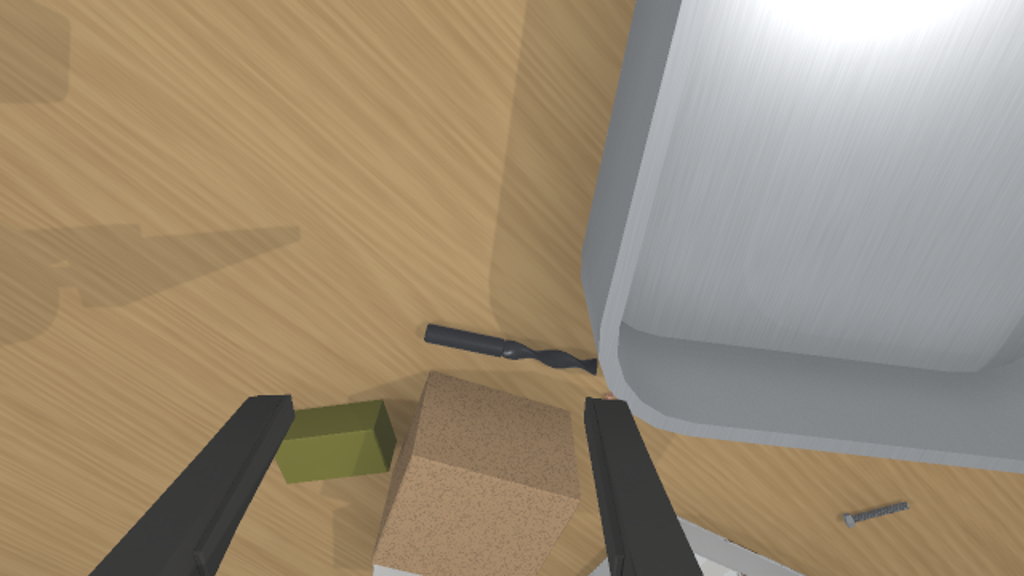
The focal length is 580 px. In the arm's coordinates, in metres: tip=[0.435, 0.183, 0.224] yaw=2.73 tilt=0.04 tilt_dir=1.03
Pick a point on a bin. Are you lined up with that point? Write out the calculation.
Bin: at (818, 226)
Where the gripper would land: (481, 164)
Gap right in the image: about 0.166 m
Gap up in the image: about -0.028 m
Image right, in the arm's axes = (cos(yaw), sin(yaw)) = (cos(2.73), sin(2.73)) = (-0.916, 0.400)
Image up, in the arm's axes = (-sin(yaw), cos(yaw)) = (-0.400, -0.916)
Move = gap right * image right + gap up * image up = 0.166 * (-0.916, 0.400) + (-0.028) * (-0.400, -0.916) = (-0.141, 0.092) m
New position = tip + move = (0.435, 0.183) + (-0.141, 0.092) = (0.294, 0.275) m
Length of the move = sqrt((-0.141)^2 + 0.092^2) = 0.168 m
Lined up (within 0.02 m)? 0.168 >= 0.02, so no
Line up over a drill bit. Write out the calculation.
Drill bit: at (503, 348)
Where the gripper would land: (481, 164)
Gap right in the image: about 0.011 m
Gap up in the image: about -0.098 m
Image right, in the arm's axes = (cos(yaw), sin(yaw)) = (cos(2.73), sin(2.73)) = (-0.916, 0.400)
Image up, in the arm's axes = (-sin(yaw), cos(yaw)) = (-0.400, -0.916)
Move = gap right * image right + gap up * image up = 0.011 * (-0.916, 0.400) + (-0.098) * (-0.400, -0.916) = (0.029, 0.094) m
New position = tip + move = (0.435, 0.183) + (0.029, 0.094) = (0.464, 0.277) m
Length of the move = sqrt(0.029^2 + 0.094^2) = 0.098 m
Lined up before the move (within 0.02 m)? 0.098 >= 0.02, so no
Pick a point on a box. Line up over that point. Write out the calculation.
Box: at (479, 484)
Where the gripper would land: (481, 164)
Gap right in the image: about 0.001 m
Gap up in the image: about -0.137 m
Image right, in the arm's axes = (cos(yaw), sin(yaw)) = (cos(2.73), sin(2.73)) = (-0.916, 0.400)
Image up, in the arm's axes = (-sin(yaw), cos(yaw)) = (-0.400, -0.916)
Move = gap right * image right + gap up * image up = 0.001 * (-0.916, 0.400) + (-0.137) * (-0.400, -0.916) = (0.054, 0.126) m
New position = tip + move = (0.435, 0.183) + (0.054, 0.126) = (0.489, 0.309) m
Length of the move = sqrt(0.054^2 + 0.126^2) = 0.137 m
Lined up before the move (within 0.02 m)? 0.137 >= 0.02, so no
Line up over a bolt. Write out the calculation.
Bolt: at (874, 512)
Where the gripper would land: (481, 164)
Gap right in the image: about 0.253 m
Gap up in the image: about -0.228 m
Image right, in the arm's axes = (cos(yaw), sin(yaw)) = (cos(2.73), sin(2.73)) = (-0.916, 0.400)
Image up, in the arm's axes = (-sin(yaw), cos(yaw)) = (-0.400, -0.916)
Move = gap right * image right + gap up * image up = 0.253 * (-0.916, 0.400) + (-0.228) * (-0.400, -0.916) = (-0.141, 0.310) m
New position = tip + move = (0.435, 0.183) + (-0.141, 0.310) = (0.294, 0.493) m
Length of the move = sqrt((-0.141)^2 + 0.310^2) = 0.341 m
Lined up before the move (within 0.02 m)? 0.341 >= 0.02, so no
